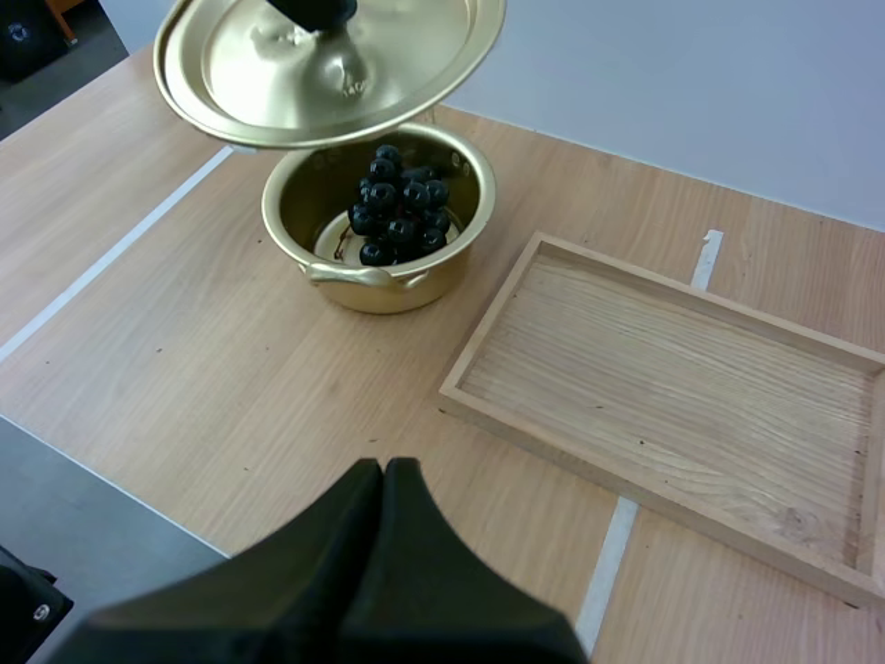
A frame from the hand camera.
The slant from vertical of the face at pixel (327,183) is 13°.
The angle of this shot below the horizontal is 56°.
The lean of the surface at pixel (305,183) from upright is 7°.
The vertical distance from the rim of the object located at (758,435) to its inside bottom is 0.016 meters.
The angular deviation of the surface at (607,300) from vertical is 89°.
